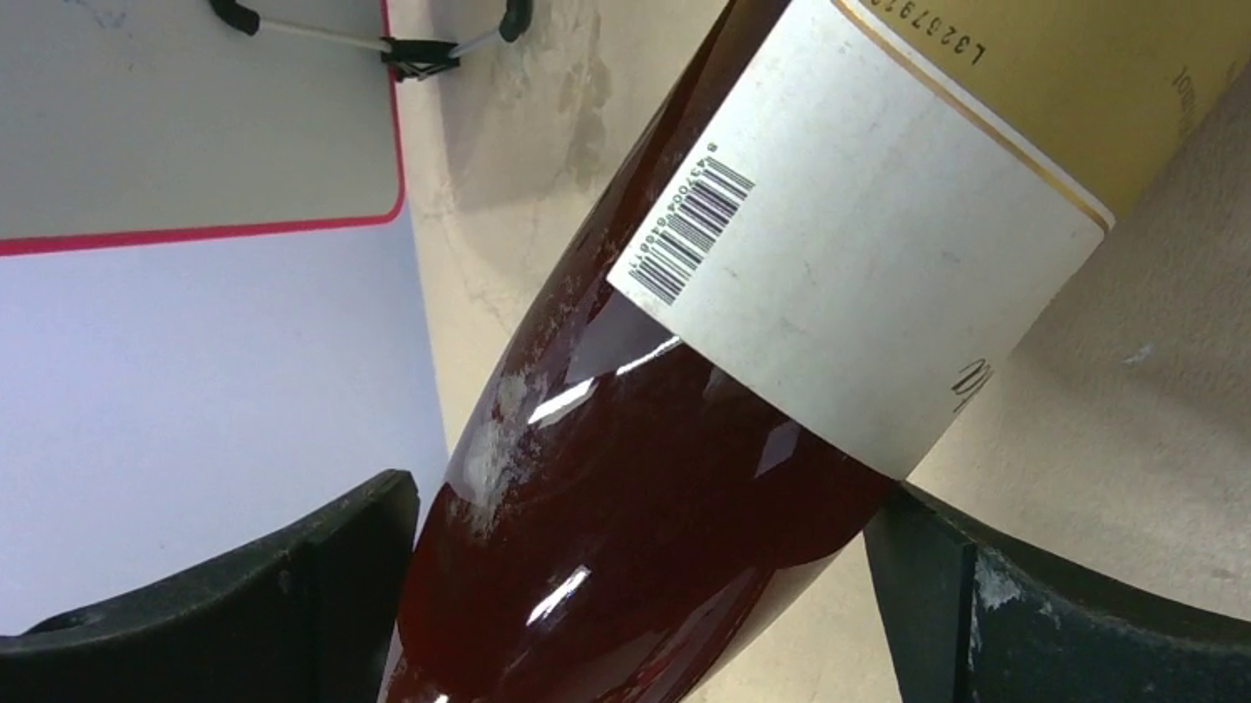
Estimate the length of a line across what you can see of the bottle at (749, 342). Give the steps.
Real size ≈ 6.3 cm
Edges: (591, 213), (909, 472)
Apparent size = √((909 - 591)² + (472 - 213)²) = 410 px
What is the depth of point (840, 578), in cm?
25.0
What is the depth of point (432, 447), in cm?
64.1
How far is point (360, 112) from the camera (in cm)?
41.1
